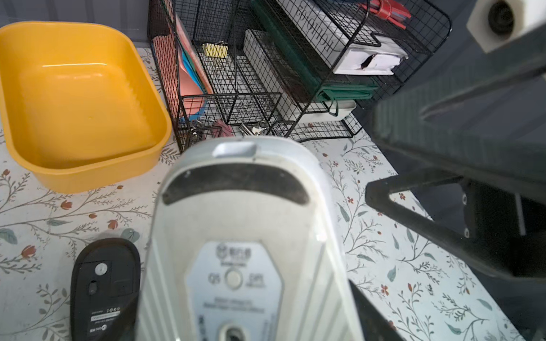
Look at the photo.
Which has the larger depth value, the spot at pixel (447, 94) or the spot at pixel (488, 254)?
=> spot at pixel (488, 254)
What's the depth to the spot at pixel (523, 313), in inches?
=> 20.2
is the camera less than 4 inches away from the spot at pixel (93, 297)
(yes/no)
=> No.
